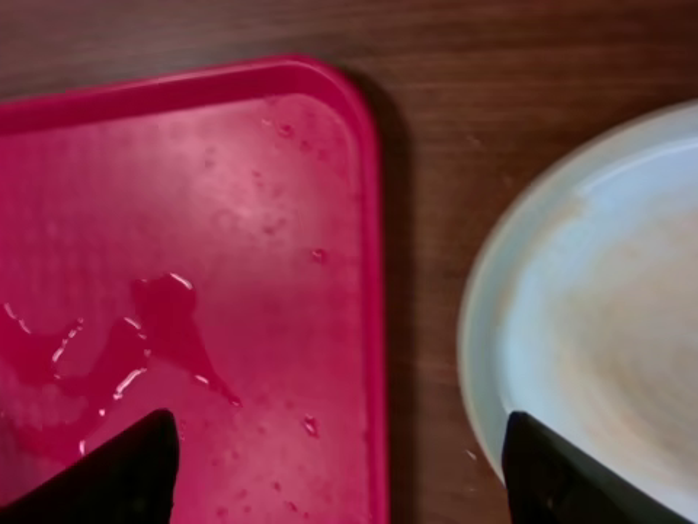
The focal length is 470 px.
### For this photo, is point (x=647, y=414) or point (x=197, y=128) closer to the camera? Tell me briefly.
Point (x=647, y=414) sits closer.

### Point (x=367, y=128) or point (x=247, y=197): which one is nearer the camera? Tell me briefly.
Point (x=367, y=128) is closer to the camera.

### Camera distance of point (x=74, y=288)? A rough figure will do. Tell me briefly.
Somewhere near 295 millimeters.

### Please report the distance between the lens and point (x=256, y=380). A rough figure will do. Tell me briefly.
I'd estimate 258 millimeters.

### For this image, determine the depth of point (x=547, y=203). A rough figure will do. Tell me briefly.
I'd estimate 185 millimeters.

